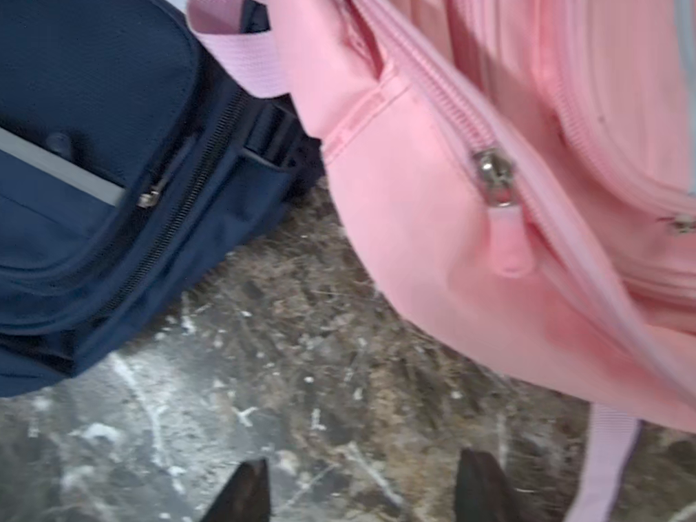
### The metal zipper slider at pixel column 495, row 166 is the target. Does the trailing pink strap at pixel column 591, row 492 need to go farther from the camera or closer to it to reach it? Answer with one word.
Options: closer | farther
closer

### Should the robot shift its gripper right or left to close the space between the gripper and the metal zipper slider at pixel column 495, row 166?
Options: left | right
right

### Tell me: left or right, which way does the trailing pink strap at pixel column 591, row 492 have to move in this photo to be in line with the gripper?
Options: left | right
left

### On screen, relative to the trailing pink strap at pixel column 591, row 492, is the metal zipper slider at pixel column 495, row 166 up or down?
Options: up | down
up

